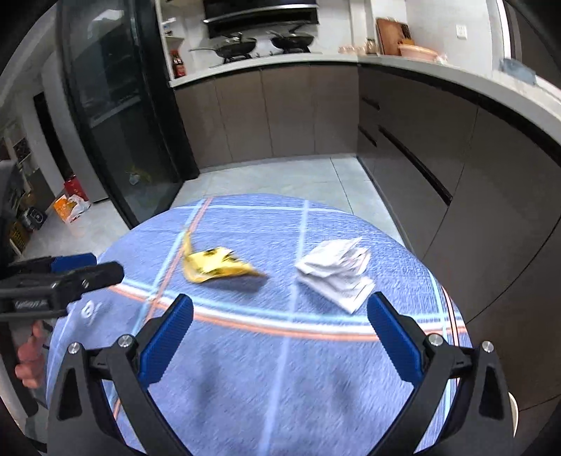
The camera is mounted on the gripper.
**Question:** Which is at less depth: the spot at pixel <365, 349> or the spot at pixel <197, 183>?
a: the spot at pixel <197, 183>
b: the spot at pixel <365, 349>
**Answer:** b

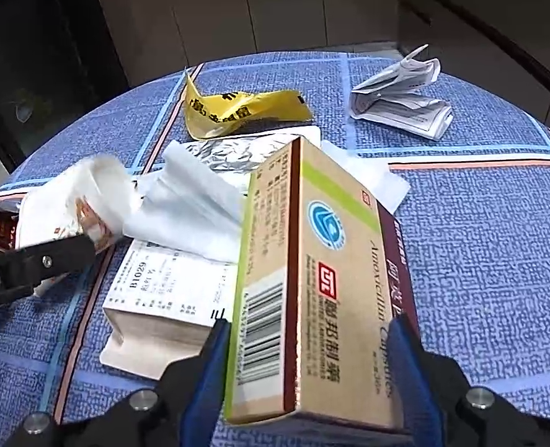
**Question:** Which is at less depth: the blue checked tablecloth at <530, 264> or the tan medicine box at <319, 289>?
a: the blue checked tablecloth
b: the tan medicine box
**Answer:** b

